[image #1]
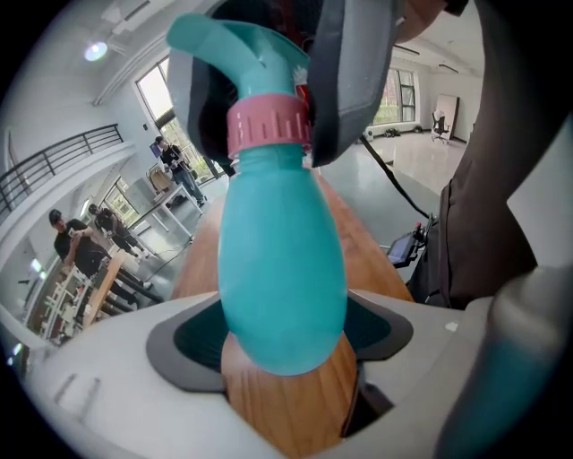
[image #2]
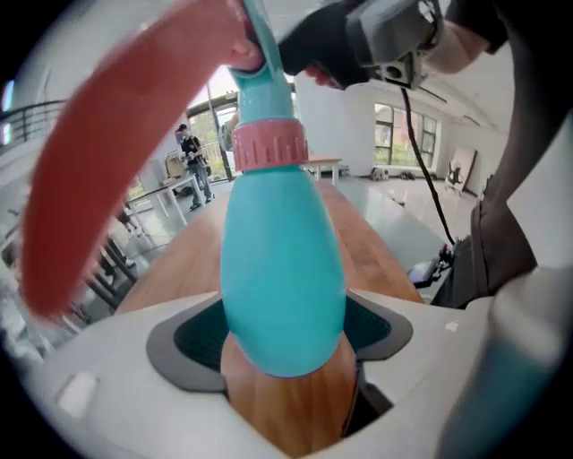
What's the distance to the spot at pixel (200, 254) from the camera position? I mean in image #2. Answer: 0.289 m
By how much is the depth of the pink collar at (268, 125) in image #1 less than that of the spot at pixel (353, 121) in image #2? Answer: 2.995 m
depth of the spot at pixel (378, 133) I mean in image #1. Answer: 3.452 m
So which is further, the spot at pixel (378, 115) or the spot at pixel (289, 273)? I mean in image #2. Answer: the spot at pixel (378, 115)
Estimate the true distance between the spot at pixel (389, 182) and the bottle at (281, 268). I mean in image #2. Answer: 4.647 m
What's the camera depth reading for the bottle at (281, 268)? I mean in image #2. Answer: 0.070 m
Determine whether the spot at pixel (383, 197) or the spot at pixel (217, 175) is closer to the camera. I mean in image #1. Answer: the spot at pixel (383, 197)
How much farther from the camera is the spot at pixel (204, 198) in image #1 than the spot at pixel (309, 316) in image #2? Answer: 2.996 m
